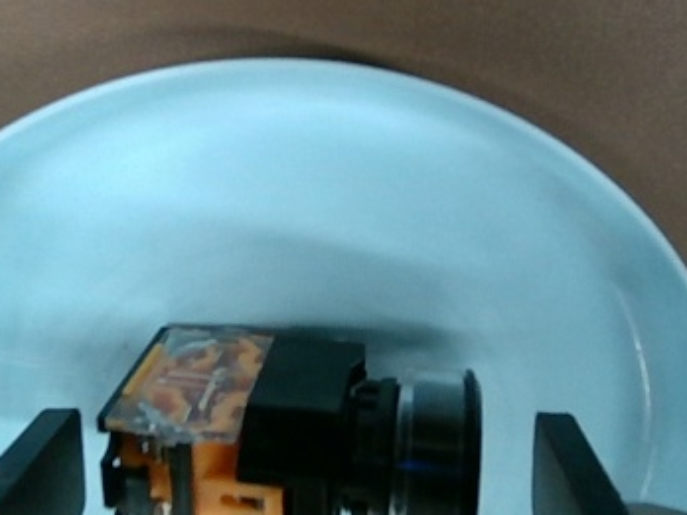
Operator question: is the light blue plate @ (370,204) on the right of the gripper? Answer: yes
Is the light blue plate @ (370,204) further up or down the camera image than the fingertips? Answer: up
